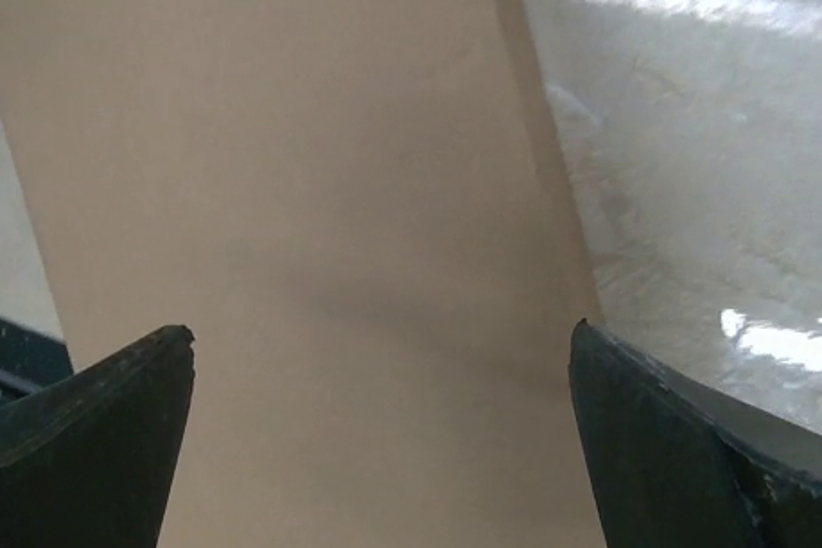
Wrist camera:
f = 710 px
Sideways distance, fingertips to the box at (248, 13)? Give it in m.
left 0.04 m

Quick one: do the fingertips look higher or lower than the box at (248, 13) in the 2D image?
lower

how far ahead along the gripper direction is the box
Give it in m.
around 0.11 m

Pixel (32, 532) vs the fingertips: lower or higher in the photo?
lower

